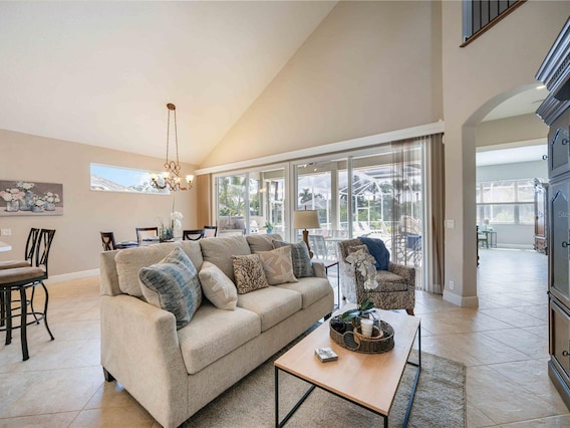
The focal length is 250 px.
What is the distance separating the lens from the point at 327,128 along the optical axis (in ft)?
16.5

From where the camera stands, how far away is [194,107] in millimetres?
5325

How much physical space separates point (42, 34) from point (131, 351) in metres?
4.26

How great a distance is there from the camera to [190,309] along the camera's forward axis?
1768mm

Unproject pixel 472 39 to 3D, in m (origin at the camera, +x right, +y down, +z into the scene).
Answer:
(2.33, -2.18, 3.29)

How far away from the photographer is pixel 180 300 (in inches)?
66.3

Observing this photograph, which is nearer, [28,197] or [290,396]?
[290,396]

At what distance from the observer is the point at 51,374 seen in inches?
77.8

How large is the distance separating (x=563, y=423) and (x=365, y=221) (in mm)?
3393

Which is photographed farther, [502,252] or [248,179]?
[502,252]

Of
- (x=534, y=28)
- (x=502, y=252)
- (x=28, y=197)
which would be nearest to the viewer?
(x=534, y=28)

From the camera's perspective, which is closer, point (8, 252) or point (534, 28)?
point (534, 28)

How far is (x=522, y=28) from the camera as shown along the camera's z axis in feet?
9.21

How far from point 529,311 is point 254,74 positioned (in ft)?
19.7

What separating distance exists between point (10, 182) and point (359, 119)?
616 centimetres

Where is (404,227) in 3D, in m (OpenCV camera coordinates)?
(1.95, 0.22, 4.24)

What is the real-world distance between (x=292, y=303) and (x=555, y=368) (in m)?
2.00

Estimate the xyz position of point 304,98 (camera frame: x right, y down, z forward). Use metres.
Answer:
(0.39, -2.41, 5.33)

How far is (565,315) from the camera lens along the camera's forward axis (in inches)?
71.5

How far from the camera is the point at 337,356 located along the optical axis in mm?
1506

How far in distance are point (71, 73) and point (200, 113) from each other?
2275 mm

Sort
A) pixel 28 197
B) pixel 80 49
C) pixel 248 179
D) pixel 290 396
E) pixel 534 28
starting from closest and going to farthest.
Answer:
pixel 290 396 < pixel 534 28 < pixel 80 49 < pixel 28 197 < pixel 248 179

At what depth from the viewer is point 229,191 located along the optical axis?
6.84m
